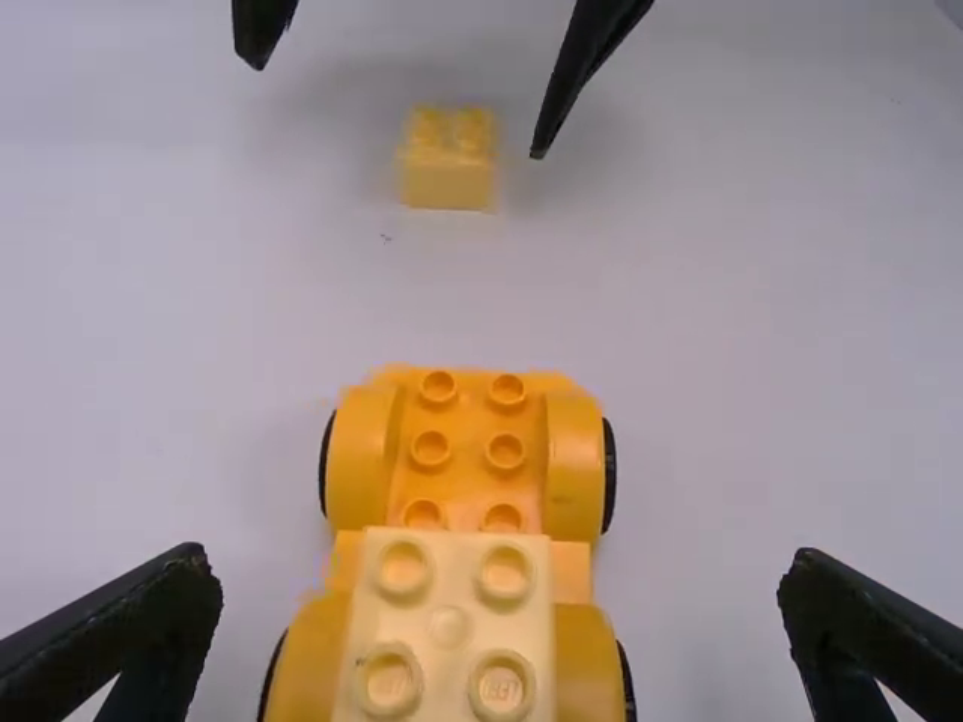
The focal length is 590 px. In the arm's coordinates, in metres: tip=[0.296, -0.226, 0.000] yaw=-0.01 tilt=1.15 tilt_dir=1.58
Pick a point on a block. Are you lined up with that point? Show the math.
Block: at (446, 154)
Where the gripper would land if lowered straight down: (497, 579)
Error right in the picture ≈ -0.017 m
Error up in the picture ≈ 0.149 m
Picture right, in the arm's axes = (cos(yaw), sin(yaw)) = (cos(-0.01), sin(-0.01)) = (1.000, -0.010)
Picture up, in the arm's axes = (-sin(yaw), cos(yaw)) = (0.010, 1.000)
Move = error right × picture right + error up × picture up = -0.017 × (1.000, -0.010) + 0.149 × (0.010, 1.000) = (-0.016, 0.149) m
Target = tip + move = (0.296, -0.226) + (-0.016, 0.149) = (0.280, -0.077) m
Distance to move = √((-0.016)² + 0.149²) = 0.150 m
Lined up (within 0.02 m)? 0.150 ≥ 0.02, so no
